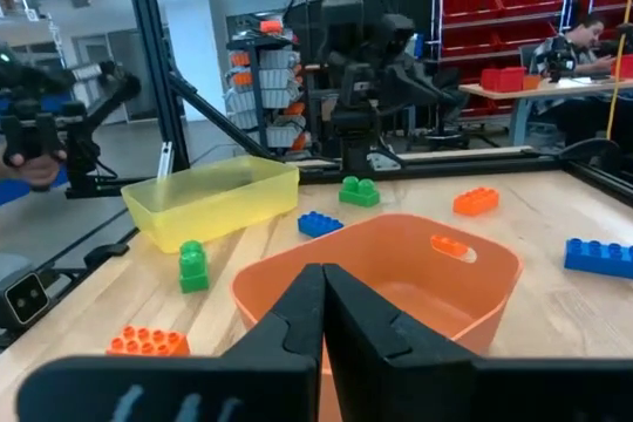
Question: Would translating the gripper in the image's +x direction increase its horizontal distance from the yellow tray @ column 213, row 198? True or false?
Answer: true

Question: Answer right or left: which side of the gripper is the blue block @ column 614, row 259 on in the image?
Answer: right

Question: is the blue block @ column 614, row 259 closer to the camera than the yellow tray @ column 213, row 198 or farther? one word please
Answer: closer

